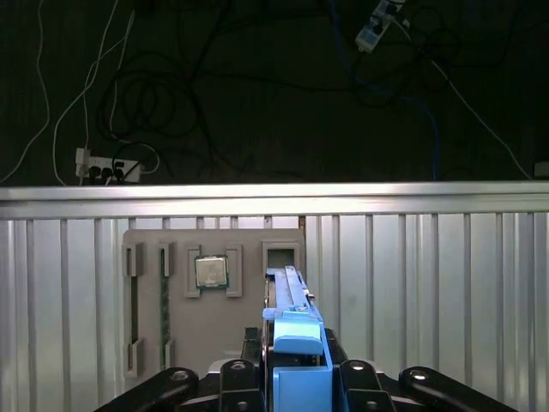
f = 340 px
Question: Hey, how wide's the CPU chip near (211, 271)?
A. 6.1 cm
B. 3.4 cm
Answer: B. 3.4 cm

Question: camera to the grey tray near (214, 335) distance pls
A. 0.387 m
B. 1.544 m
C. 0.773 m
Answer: A. 0.387 m

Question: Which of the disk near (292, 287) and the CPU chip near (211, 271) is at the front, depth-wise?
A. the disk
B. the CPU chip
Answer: A. the disk

